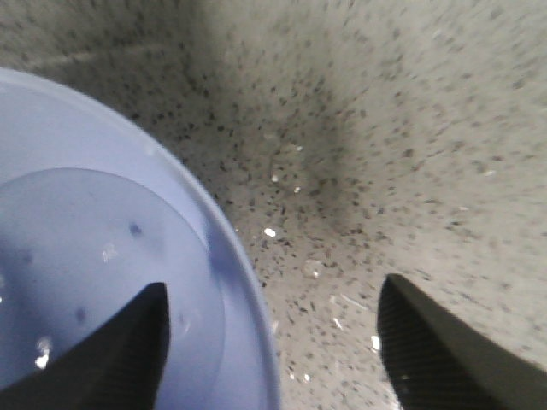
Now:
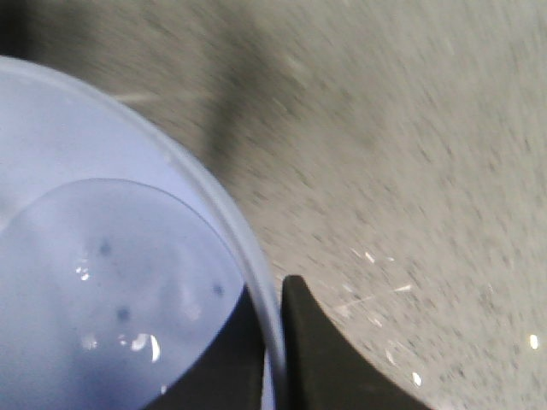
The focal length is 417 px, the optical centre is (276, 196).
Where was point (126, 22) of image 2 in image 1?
out of view
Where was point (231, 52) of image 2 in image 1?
out of view
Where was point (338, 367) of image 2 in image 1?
on the gripper
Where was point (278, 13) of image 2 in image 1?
out of view
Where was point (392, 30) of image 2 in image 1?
out of view
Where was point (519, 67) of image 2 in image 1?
out of view
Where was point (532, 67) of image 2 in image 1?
out of view
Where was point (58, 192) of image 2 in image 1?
out of view
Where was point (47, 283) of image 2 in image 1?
out of view
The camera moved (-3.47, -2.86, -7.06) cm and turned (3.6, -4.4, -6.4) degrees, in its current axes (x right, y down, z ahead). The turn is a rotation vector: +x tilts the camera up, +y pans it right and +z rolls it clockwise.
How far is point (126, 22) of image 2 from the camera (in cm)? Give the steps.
Match in image 1: out of view, so can't triangulate
Depth by eye ~ 25.6 cm
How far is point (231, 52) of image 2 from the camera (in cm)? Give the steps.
Match in image 1: out of view, so can't triangulate
Depth by eye ~ 24.8 cm
